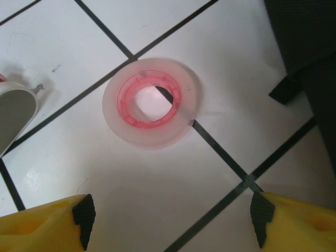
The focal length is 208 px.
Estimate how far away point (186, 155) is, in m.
0.109
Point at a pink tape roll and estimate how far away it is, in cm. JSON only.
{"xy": [152, 102], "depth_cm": 12.2}
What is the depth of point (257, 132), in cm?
10.9
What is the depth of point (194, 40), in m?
0.134
